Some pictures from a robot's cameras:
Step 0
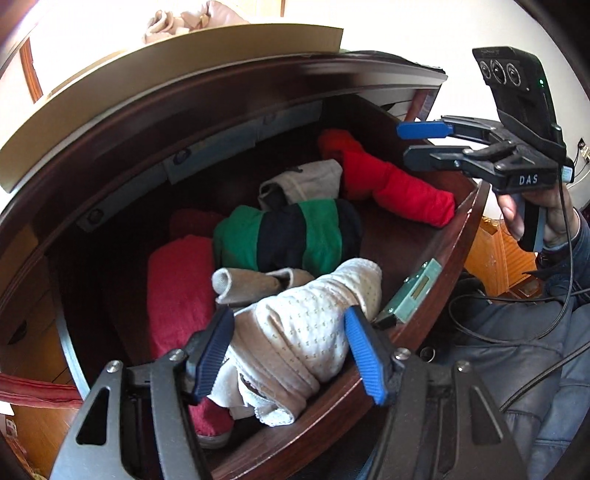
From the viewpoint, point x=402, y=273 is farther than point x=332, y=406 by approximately 115 mm.
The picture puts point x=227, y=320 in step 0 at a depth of 96 mm.
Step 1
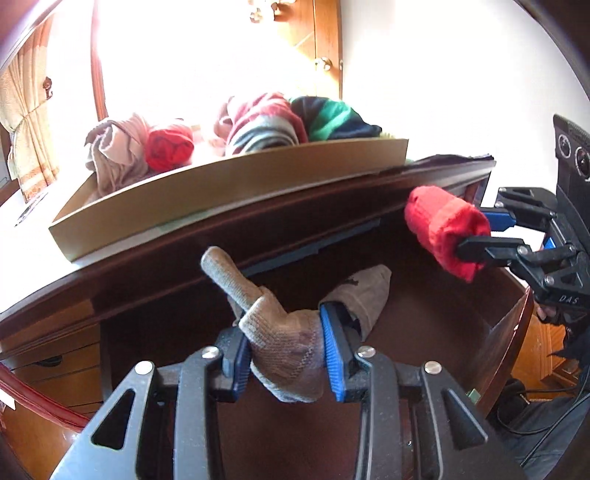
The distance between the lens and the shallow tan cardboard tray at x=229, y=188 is 123 mm.
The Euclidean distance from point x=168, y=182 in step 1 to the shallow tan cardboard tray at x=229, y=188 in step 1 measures 36 mm.
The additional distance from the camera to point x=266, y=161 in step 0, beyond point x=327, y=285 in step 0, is 142 mm.
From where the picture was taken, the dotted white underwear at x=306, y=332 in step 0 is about 109 mm away.
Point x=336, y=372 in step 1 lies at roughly 74 mm from the camera.
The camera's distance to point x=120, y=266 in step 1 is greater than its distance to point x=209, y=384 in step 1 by 41 mm.
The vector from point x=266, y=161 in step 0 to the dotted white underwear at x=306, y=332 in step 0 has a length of 223 mm.
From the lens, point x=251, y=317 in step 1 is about 89 mm away.
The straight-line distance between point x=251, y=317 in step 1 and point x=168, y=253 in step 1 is 65 mm.
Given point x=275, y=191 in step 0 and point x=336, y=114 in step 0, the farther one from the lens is point x=336, y=114 in step 0.
